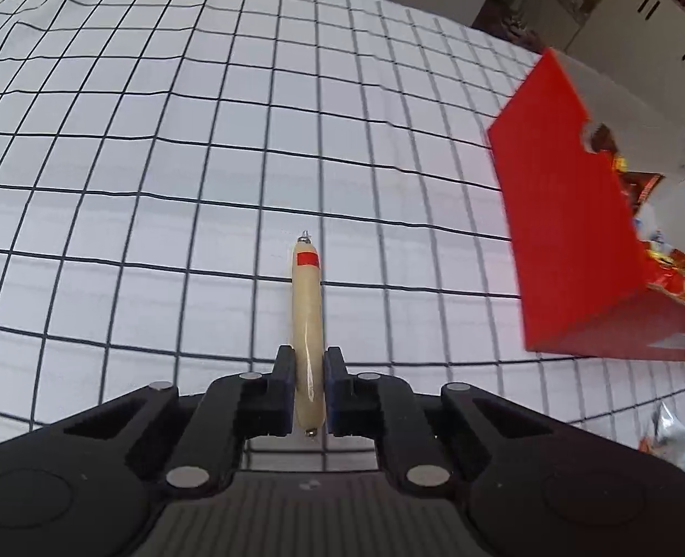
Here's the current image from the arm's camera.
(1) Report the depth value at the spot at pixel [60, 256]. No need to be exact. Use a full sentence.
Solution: The distance between the lens and the spot at pixel [60, 256] is 19cm.
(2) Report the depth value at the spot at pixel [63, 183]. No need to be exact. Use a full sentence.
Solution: The distance between the lens and the spot at pixel [63, 183] is 21cm.
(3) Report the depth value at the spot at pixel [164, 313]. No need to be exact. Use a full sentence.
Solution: The distance between the lens and the spot at pixel [164, 313] is 20cm.
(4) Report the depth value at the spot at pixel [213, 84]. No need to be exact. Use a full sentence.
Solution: The distance between the lens and the spot at pixel [213, 84] is 28cm.
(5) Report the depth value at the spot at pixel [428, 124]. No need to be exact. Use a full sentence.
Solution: The distance between the lens and the spot at pixel [428, 124] is 33cm.
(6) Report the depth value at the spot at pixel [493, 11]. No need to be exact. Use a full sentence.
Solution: The distance between the lens and the spot at pixel [493, 11] is 229cm.
